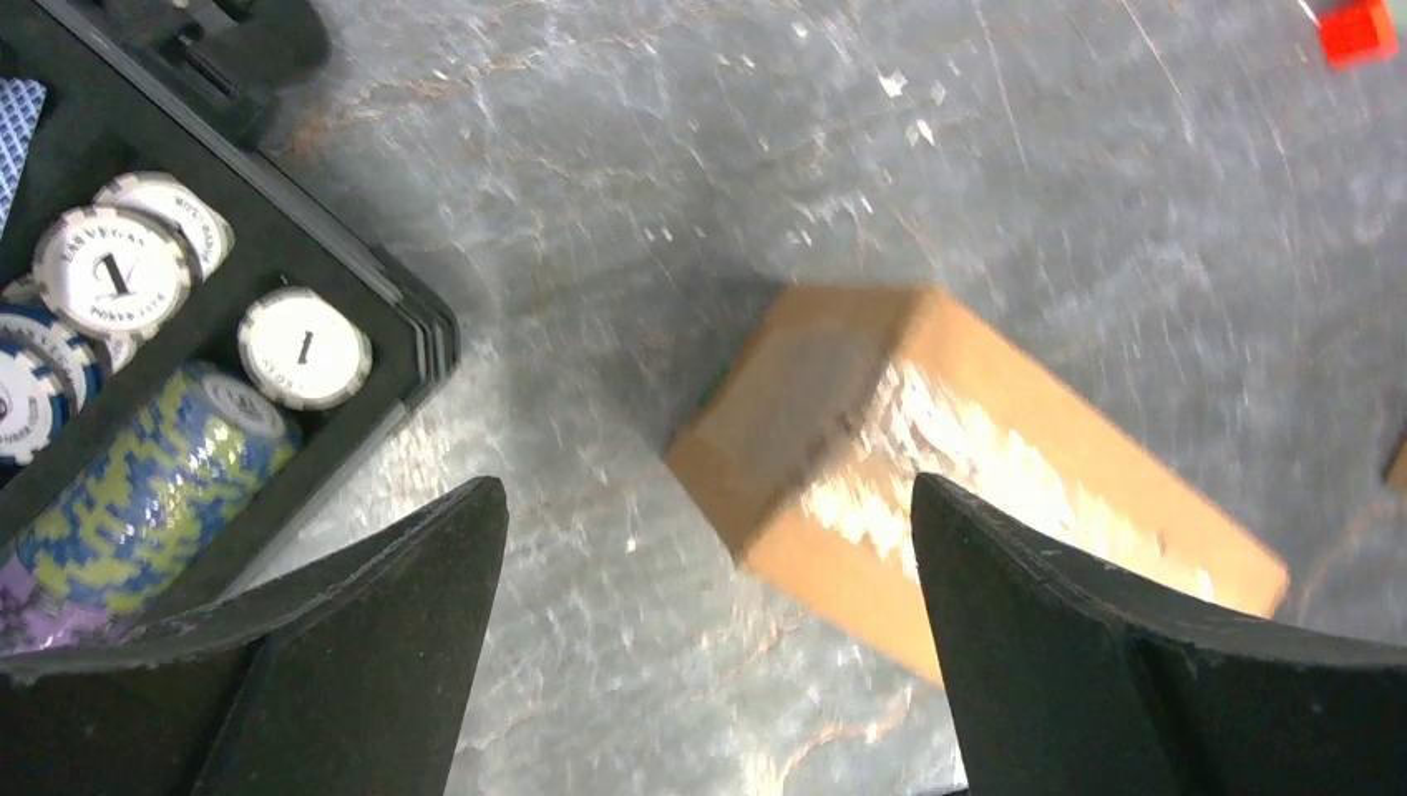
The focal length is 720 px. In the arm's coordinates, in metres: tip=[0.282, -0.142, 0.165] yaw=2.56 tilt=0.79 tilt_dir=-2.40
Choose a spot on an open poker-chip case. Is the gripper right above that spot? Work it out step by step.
Open poker-chip case: pixel (423, 322)
Going straight down, the gripper lands at: (616, 400)
Gap right in the picture ~ -0.066 m
Gap up in the picture ~ 0.033 m
Picture right, in the arm's axes = (cos(yaw), sin(yaw)) = (cos(2.56), sin(2.56)) = (-0.836, 0.549)
Picture up, in the arm's axes = (-sin(yaw), cos(yaw)) = (-0.549, -0.836)
Move = gap right * picture right + gap up * picture up = -0.066 * (-0.836, 0.549) + 0.033 * (-0.549, -0.836) = (0.037, -0.064) m
New position = tip + move = (0.282, -0.142) + (0.037, -0.064) = (0.319, -0.206) m
Length of the move = sqrt(0.037**2 + (-0.064)**2) = 0.074 m
Lined up (within 0.02 m)? 0.074 >= 0.02, so no
